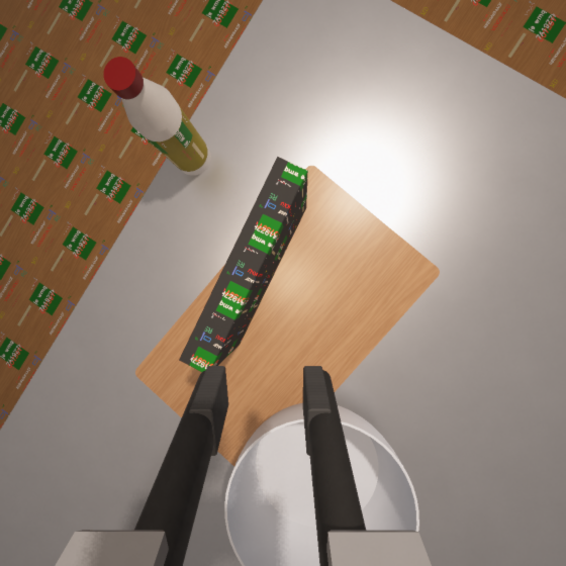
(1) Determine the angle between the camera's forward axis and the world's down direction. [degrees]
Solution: 4
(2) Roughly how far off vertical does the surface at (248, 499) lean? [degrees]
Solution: 18
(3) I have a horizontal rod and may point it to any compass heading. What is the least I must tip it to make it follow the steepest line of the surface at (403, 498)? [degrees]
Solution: 83
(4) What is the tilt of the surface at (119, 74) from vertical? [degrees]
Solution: 90
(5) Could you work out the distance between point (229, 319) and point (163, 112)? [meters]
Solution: 0.224
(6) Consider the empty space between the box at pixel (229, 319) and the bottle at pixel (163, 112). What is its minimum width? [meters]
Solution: 0.126
